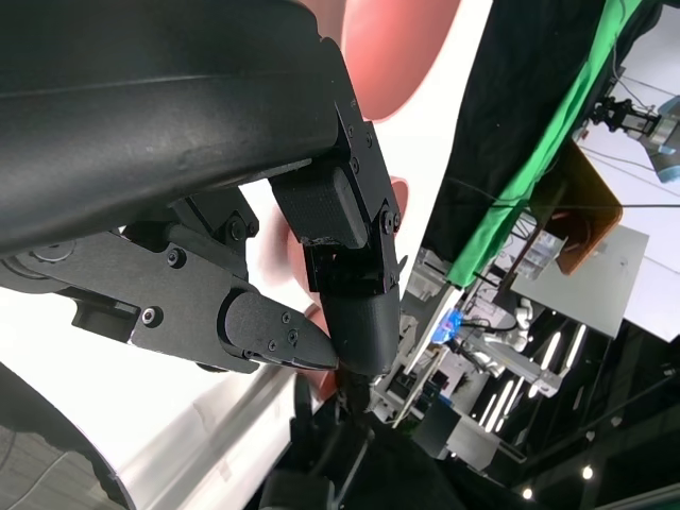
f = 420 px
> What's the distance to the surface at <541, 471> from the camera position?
Estimated at 460 cm.
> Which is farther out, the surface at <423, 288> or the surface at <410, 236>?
The surface at <423, 288> is the more distant one.
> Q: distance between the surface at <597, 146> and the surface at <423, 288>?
That's roughly 97 cm.
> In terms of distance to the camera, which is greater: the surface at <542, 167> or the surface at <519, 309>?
The surface at <519, 309> is further away.
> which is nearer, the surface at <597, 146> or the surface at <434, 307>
That would be the surface at <434, 307>.
